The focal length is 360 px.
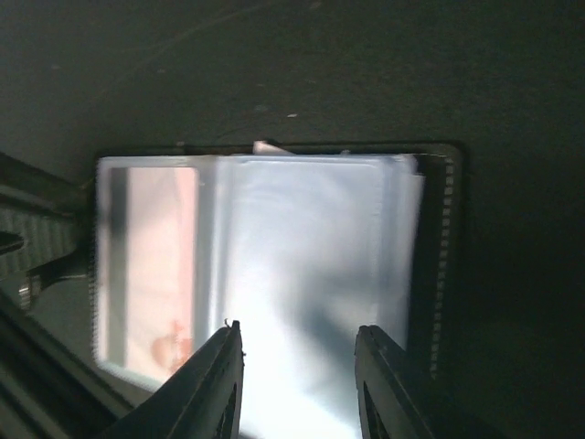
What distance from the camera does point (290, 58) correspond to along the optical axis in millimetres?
123

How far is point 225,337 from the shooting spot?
82mm

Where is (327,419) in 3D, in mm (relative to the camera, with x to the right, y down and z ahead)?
(12, 61, 109)

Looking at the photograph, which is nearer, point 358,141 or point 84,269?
point 358,141

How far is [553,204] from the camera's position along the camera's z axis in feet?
0.30

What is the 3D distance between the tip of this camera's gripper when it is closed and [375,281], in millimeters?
28

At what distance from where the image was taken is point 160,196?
14.0 cm

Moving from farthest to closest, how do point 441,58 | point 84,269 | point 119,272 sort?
1. point 84,269
2. point 119,272
3. point 441,58

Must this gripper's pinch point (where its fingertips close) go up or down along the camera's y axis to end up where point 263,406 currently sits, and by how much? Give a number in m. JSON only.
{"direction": "down", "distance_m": 0.029}

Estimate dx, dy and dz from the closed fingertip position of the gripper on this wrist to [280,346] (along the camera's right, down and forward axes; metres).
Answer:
(-0.006, 0.007, 0.020)

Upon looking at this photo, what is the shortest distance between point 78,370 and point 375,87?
0.20 meters

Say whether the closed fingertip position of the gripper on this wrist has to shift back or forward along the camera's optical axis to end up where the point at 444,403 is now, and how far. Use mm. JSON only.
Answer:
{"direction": "back", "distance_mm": 40}

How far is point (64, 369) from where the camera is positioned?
0.19 m

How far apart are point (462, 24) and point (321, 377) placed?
110 millimetres

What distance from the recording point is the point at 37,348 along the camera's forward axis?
0.20 metres

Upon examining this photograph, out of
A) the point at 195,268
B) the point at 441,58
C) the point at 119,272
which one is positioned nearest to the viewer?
the point at 441,58

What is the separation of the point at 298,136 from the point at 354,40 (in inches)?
1.37

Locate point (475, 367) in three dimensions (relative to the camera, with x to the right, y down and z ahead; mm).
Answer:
(52, 41, 99)

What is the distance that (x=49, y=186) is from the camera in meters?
0.15

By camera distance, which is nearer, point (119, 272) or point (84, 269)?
point (119, 272)

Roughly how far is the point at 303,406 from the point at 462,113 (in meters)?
0.10

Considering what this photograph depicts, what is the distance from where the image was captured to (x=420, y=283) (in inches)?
4.15

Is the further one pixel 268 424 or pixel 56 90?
pixel 56 90

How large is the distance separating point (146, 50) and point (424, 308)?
15.1cm

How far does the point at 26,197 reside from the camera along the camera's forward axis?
0.13 m

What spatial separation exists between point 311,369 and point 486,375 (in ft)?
0.16

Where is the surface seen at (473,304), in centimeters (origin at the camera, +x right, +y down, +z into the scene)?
(5.2, 2.3, 9.9)
